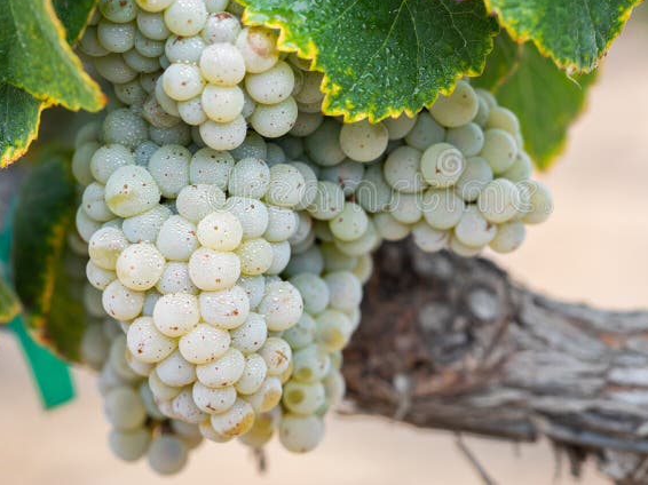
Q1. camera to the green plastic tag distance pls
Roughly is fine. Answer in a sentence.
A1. It's 51 centimetres away.

